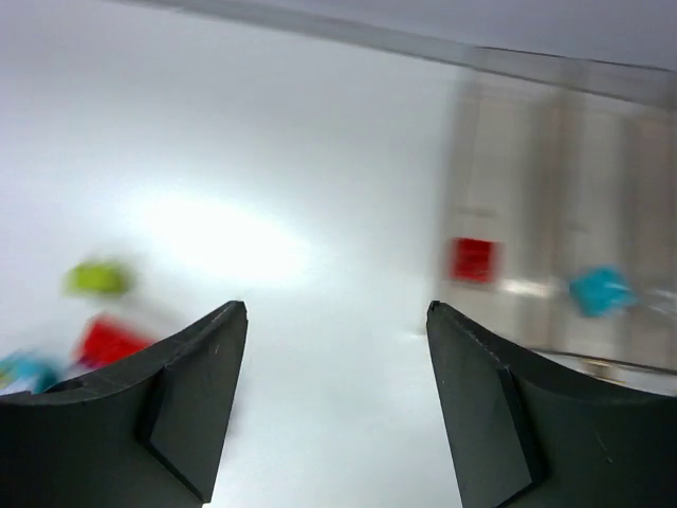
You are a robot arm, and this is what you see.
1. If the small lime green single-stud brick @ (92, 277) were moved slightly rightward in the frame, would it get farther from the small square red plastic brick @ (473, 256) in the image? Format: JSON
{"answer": "no"}
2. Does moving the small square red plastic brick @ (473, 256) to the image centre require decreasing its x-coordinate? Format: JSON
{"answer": "yes"}
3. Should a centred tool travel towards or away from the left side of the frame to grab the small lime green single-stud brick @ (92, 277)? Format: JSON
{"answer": "towards"}
